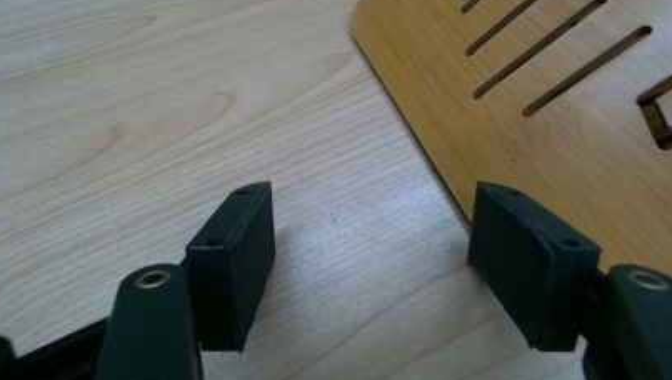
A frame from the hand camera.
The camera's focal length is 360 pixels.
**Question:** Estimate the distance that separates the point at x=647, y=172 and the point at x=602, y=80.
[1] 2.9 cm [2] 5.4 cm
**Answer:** [1]

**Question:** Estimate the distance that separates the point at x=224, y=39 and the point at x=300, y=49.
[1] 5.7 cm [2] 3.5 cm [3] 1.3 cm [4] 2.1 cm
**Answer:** [2]

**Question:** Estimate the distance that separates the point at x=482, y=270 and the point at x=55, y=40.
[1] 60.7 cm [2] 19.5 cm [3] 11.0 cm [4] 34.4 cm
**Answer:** [2]

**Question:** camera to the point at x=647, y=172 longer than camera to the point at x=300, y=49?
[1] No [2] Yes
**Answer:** [1]

